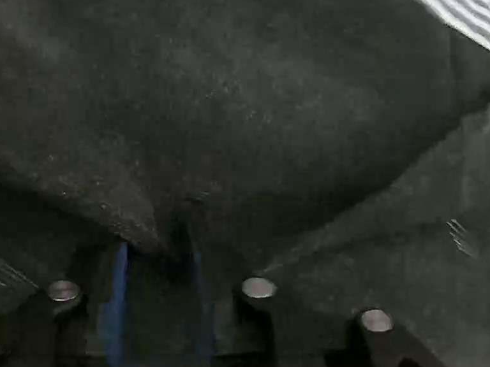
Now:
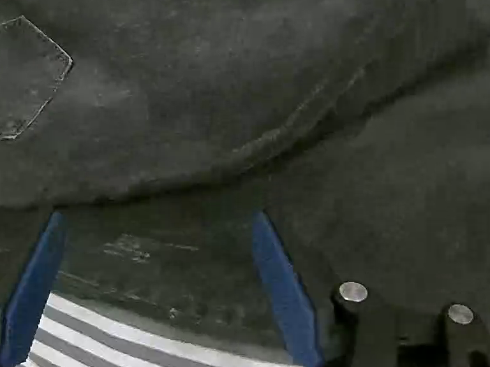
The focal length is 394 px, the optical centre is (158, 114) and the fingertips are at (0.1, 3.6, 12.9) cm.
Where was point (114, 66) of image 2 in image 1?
[56, 4]
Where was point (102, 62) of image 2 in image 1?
out of view
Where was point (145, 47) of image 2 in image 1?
[118, 3]
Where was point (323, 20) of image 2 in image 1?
[333, 109]
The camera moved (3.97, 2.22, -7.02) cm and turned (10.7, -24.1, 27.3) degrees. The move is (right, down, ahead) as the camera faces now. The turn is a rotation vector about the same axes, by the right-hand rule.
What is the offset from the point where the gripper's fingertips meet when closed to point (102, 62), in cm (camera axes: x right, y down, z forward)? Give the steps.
Same point in image 1: out of view, so can't triangulate
Estimated depth ≈ 24.8 cm
Right of the camera = (x - centre x) * depth / focal length = (102 - 158) * 24.8 / 394 = -3.5 cm
Down from the camera = (y - centre y) * depth / focal length = (62 - 114) * 24.8 / 394 = -3.3 cm
From the fingertips = (right, down, depth) - fingertips = (-3.5, -3.3, 24.8) - (0.1, 3.6, 12.9) = (-3.6, -6.9, 11.9) cm
If I closed now, would that point be between the fingertips? no
